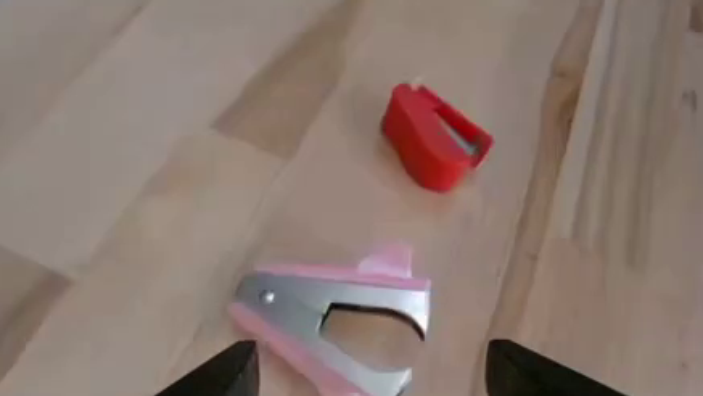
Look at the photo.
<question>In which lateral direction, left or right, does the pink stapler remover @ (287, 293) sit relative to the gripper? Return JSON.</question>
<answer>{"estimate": "left"}</answer>
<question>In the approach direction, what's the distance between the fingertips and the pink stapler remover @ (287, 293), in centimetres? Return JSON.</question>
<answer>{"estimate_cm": 5.1}</answer>
